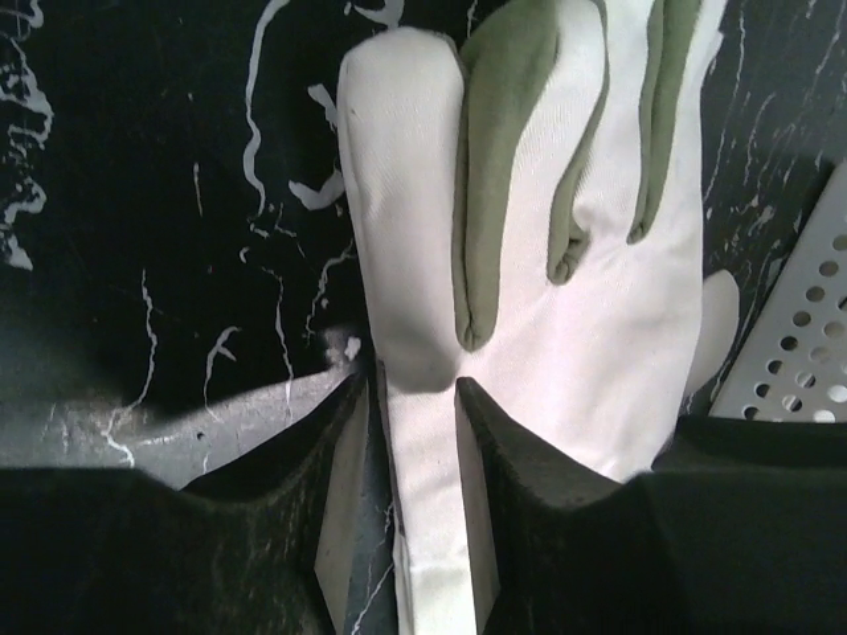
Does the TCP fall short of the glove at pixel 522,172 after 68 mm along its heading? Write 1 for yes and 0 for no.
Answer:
0
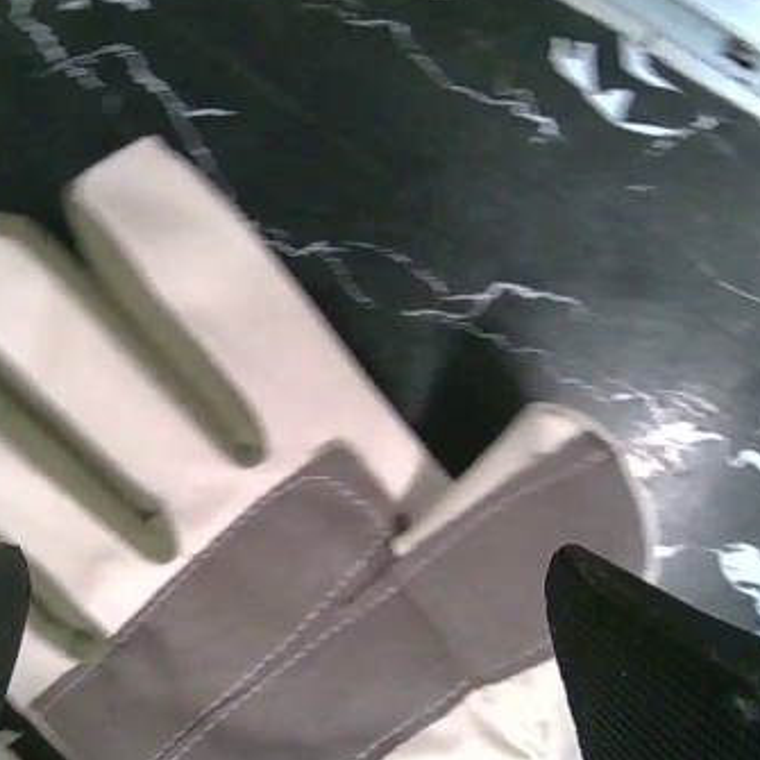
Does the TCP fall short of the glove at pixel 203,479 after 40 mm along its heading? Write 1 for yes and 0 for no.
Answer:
1
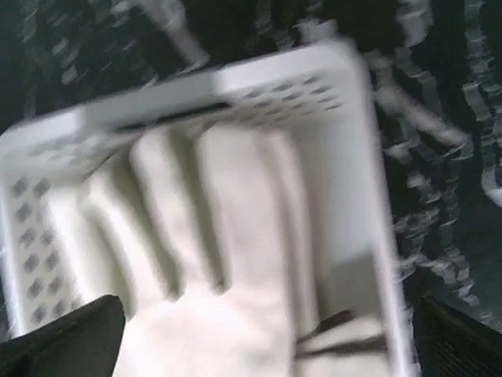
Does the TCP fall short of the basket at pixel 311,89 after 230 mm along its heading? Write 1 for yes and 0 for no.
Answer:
0
